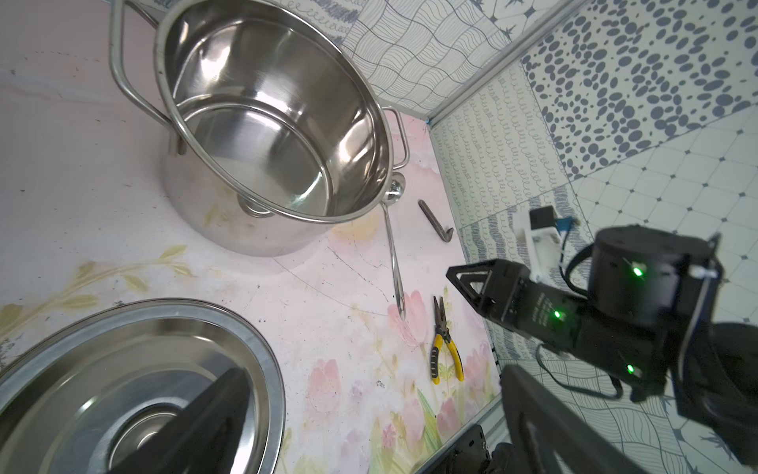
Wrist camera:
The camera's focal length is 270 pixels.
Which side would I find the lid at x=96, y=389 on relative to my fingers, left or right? left
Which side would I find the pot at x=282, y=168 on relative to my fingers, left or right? left
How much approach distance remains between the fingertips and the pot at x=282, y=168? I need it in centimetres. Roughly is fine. 39
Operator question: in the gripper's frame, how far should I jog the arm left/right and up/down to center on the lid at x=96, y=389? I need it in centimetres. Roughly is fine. left 26 and down 14
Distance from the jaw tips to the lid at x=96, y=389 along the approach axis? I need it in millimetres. 95
